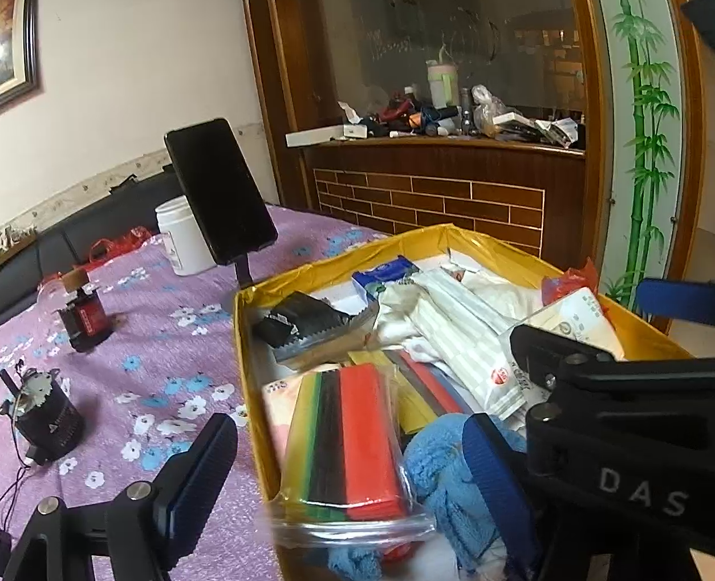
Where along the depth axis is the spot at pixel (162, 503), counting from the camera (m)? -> Approximately 0.060 meters.
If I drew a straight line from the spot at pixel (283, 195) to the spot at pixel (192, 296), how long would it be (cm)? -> 146.8 centimeters or so.
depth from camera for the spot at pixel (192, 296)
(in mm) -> It's 400 millimeters away.
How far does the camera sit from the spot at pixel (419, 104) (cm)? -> 105.7 centimeters, roughly.
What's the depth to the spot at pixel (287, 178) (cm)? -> Depth: 168.8 centimeters.
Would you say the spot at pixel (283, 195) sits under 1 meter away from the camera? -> No
